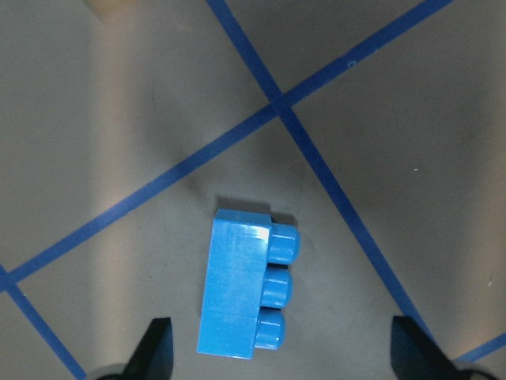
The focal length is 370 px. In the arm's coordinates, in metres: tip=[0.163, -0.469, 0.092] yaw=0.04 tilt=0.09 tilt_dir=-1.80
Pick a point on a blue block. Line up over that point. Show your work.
Blue block: at (247, 292)
Going straight down, the gripper lands at: (277, 255)
Gap right in the picture ≈ -0.019 m
Gap up in the picture ≈ -0.022 m
Picture right, in the arm's axes = (cos(yaw), sin(yaw)) = (cos(0.04), sin(0.04)) = (0.999, 0.040)
Picture up, in the arm's axes = (-sin(yaw), cos(yaw)) = (-0.040, 0.999)
Move = gap right · picture right + gap up · picture up = -0.019 · (0.999, 0.040) + (-0.022) · (-0.040, 0.999) = (-0.018, -0.023) m
Target = tip + move = (0.163, -0.469) + (-0.018, -0.023) = (0.145, -0.492) m
Distance to move = √((-0.018)² + (-0.023)²) = 0.029 m
Lined up to begin with (within 0.02 m)? 0.029 ≥ 0.02, so no
